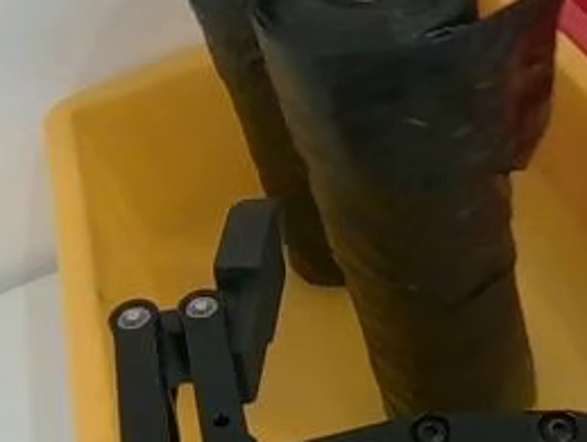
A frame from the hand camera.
Distance from camera: which is greater, pixel [307, 307] or the garbage bag at [406, 139]? Answer in a sentence.
Of the pair pixel [307, 307] and the garbage bag at [406, 139], the one farther out is pixel [307, 307].
Estimate depth: pixel [266, 252]. Answer in a sentence.
The camera is separated from pixel [266, 252] by 16.6 cm.
Straight-line distance, pixel [307, 307] to pixel [143, 425]? Answer in a sentence.
From pixel [307, 307] to pixel [143, 425] it is 18.6 cm.
Calculate the distance from the garbage bag at [406, 139] to pixel [517, 139]. Answer in a sentence.
The direct distance between the garbage bag at [406, 139] and pixel [517, 139] works out to 3.1 cm.
Out of pixel [295, 304] and pixel [143, 425], which is closer in? Answer in a sentence.
Comparing pixel [295, 304] and pixel [143, 425], the smaller distance from the camera belongs to pixel [143, 425].
How far from pixel [266, 252] is pixel [80, 30]? Answer in a sentence.
Measured in 3D, the distance from pixel [80, 30] to pixel [266, 252] is 20.3 cm.
Say the depth of pixel [517, 139]. Answer in a sentence.
In camera coordinates, pixel [517, 139] has a depth of 18.2 cm.
Can you measure pixel [295, 304] to pixel [132, 400]? Answer in a sentence.
A straight line from pixel [295, 304] to pixel [132, 400] would be 18.4 cm long.
